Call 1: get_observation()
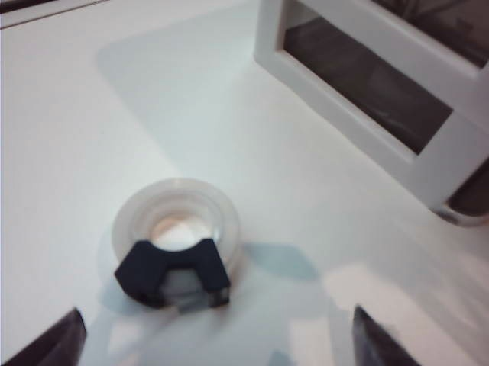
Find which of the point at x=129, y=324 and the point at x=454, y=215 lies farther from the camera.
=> The point at x=454, y=215.
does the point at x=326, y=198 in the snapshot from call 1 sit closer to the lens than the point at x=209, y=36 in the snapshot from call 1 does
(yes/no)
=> Yes.
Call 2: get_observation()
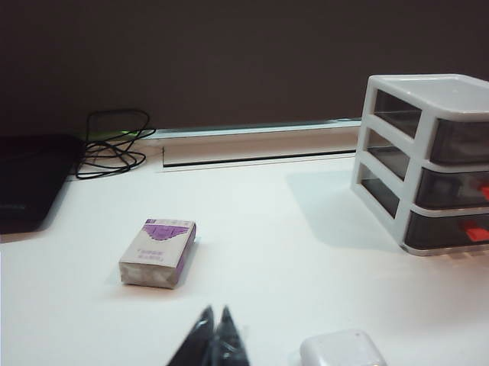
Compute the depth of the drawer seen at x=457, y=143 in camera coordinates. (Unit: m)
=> 0.309 m.
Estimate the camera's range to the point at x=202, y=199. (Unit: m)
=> 0.463 m.
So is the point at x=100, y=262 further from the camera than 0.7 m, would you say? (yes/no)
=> No.
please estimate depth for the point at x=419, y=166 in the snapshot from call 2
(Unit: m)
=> 0.325 m.
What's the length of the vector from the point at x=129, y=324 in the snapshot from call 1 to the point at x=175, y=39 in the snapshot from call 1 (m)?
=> 0.179 m.
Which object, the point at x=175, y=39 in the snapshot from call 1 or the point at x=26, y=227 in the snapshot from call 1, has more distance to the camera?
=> The point at x=175, y=39 in the snapshot from call 1.
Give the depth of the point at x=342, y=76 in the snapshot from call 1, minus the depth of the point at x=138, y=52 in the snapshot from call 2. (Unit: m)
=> -0.416 m.
